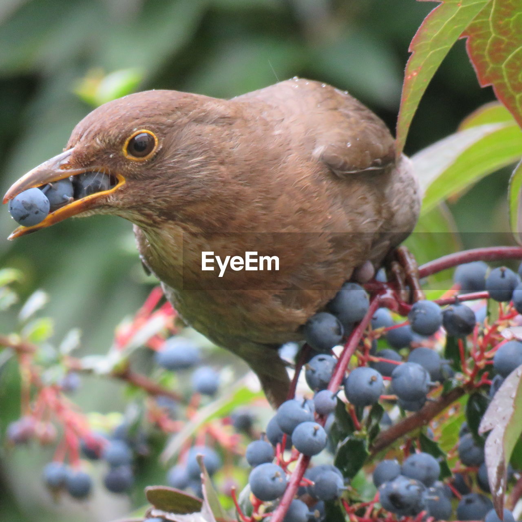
1. Distance, the green leaf located at <211, 413> to the brown bird located at <245, 203>?
72 mm.
2. Looking at this photo, what's the depth of the brown bird?
356 mm.
3. What distance is the green leaf located at <211, 413> from the camera at?
382 mm.
4. Quick one: depth of the red stem located at <350, 348>?
319 mm.
5. I need the actual distance from the surface at <227, 137> to the red stem located at <350, 348>, not the on-screen one.
81 mm.
